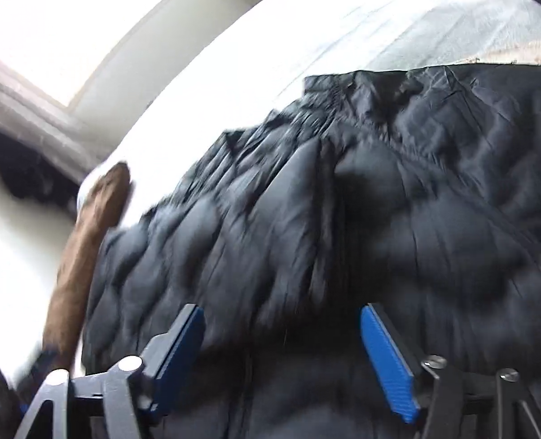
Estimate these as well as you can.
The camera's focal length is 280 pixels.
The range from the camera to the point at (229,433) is 14.7 cm.
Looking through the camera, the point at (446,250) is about 12.8 cm away.
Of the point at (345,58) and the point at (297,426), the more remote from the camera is the point at (345,58).
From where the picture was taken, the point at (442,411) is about 4.7 cm away.
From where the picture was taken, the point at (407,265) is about 13.8 cm away.
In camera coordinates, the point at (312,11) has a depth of 53.3 cm.
